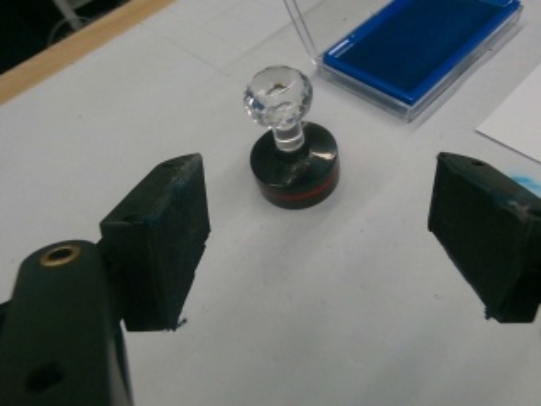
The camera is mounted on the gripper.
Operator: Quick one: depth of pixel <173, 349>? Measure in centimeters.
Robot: 19.0 cm.
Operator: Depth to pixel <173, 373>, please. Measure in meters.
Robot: 0.183 m.
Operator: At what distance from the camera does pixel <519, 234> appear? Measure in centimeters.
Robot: 7.1 cm.
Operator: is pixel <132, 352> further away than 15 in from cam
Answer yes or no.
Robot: No.
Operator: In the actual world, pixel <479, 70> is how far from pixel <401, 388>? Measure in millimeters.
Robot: 222 mm.
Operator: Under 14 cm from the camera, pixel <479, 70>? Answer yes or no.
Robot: No.
